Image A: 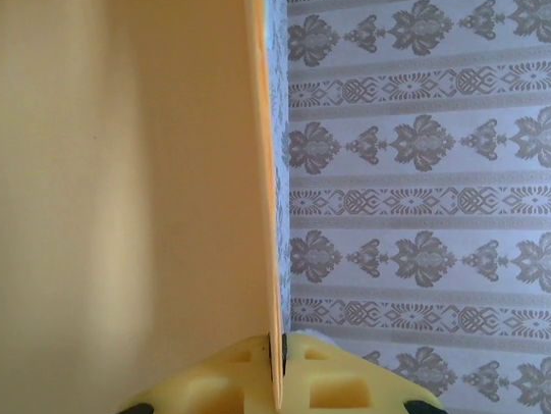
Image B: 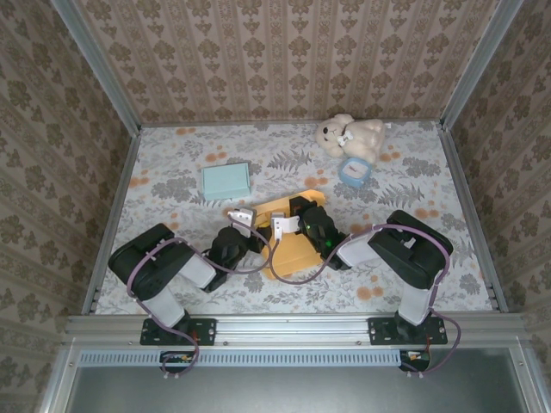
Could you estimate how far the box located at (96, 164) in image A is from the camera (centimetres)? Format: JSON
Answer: {"answer_cm": 9.1}
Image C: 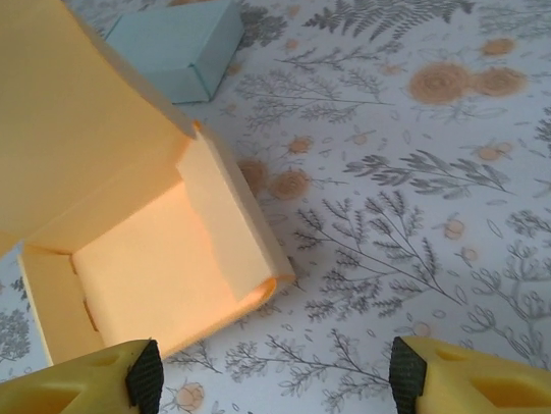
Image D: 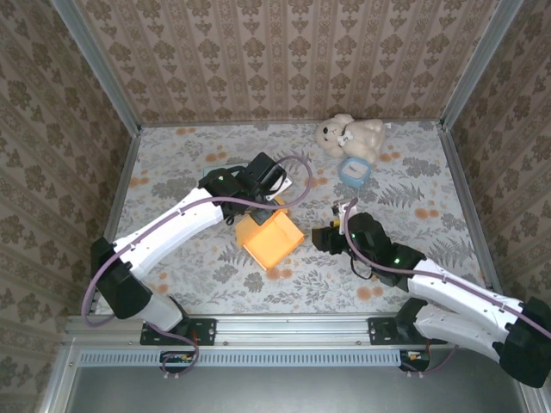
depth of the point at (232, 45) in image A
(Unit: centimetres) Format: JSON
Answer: {"answer_cm": 8.9}
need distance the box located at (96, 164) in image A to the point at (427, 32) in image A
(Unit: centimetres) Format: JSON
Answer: {"answer_cm": 49.6}
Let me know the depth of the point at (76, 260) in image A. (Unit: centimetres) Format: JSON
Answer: {"answer_cm": 9.3}
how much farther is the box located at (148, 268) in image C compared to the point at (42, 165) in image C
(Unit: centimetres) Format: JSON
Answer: {"answer_cm": 6.4}
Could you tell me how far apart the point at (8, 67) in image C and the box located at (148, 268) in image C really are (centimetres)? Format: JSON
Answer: {"answer_cm": 15.2}
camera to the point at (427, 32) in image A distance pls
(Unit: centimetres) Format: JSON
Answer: {"answer_cm": 48.3}
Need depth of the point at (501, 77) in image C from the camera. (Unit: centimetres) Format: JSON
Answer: {"answer_cm": 29.8}
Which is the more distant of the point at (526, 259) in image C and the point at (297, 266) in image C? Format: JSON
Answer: {"answer": "point at (297, 266) in image C"}
